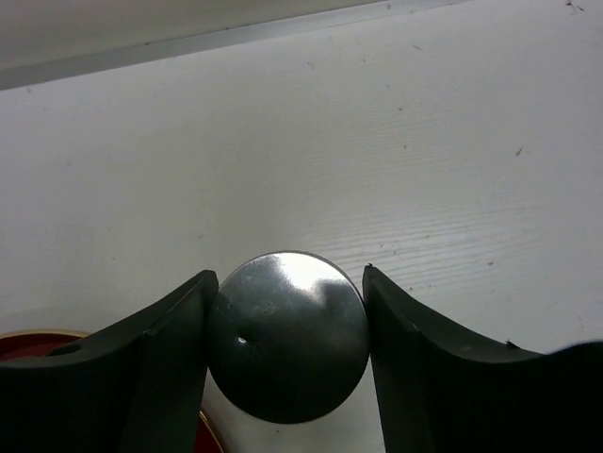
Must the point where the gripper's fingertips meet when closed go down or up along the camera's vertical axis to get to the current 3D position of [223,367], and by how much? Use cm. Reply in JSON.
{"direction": "down", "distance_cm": 2.5}

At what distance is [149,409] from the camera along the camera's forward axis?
0.290 ft

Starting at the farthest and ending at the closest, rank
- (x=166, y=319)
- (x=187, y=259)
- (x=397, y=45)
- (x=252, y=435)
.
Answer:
(x=397, y=45), (x=187, y=259), (x=252, y=435), (x=166, y=319)

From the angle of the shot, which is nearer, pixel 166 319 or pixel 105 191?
pixel 166 319

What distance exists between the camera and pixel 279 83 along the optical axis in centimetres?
30.9

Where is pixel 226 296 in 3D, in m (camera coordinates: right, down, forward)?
(-0.025, 0.022, 0.122)

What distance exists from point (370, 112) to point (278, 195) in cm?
10.1

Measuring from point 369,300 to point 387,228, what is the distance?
0.16 metres

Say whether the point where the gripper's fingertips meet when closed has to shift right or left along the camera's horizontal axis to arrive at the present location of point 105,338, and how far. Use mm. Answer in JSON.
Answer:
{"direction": "left", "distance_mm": 41}

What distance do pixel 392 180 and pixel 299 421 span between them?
21.0 centimetres

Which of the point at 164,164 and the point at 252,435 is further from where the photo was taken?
the point at 164,164

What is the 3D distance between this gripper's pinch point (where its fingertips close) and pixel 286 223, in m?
0.14

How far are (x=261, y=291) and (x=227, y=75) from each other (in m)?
0.25

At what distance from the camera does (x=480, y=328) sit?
0.856ft

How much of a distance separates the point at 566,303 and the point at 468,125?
14.9 cm

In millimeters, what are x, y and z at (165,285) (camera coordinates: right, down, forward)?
(-105, 42, 282)

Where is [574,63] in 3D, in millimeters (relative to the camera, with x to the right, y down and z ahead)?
(219, -134, 296)

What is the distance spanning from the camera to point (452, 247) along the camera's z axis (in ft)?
0.90

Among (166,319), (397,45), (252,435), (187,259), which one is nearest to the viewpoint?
(166,319)

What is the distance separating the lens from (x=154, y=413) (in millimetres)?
91

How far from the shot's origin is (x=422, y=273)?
0.27 m

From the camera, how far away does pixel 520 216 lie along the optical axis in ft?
0.90

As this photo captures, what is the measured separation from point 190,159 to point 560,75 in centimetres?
30.5

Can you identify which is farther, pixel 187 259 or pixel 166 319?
pixel 187 259

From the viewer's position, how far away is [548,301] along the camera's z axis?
0.26m

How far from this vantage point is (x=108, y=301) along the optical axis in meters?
0.28

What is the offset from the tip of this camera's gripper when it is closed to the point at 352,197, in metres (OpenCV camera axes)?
(0.043, -0.044, 0.136)
